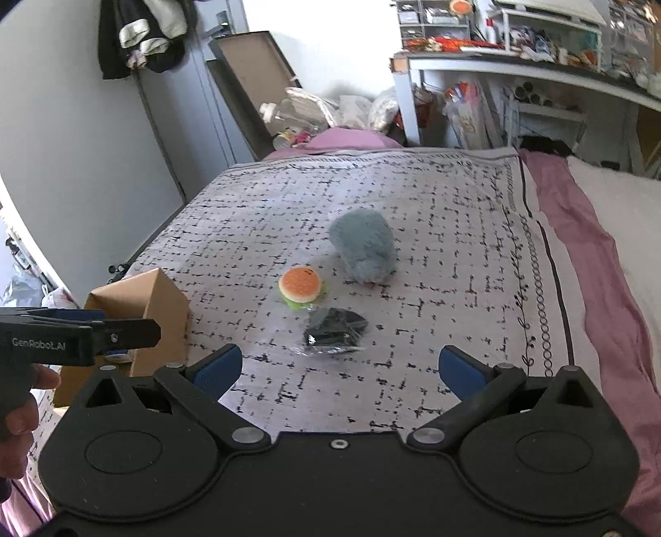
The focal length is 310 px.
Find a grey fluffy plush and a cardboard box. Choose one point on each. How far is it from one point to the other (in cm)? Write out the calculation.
Grey fluffy plush: pixel (361, 236), depth ≈ 35.0 cm
Cardboard box: pixel (161, 293), depth ≈ 33.8 cm
Difference across the image ≈ 25.6 cm
Depth difference = 35.0 − 33.8 = 1.2 cm
Total distance = √(difference across the image² + depth difference²) = √(25.6² + 1.2²) = 25.6 cm
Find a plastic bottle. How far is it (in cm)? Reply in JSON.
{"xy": [492, 36], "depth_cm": 66.5}
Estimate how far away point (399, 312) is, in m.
0.340
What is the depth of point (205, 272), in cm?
48.9
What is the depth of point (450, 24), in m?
0.667
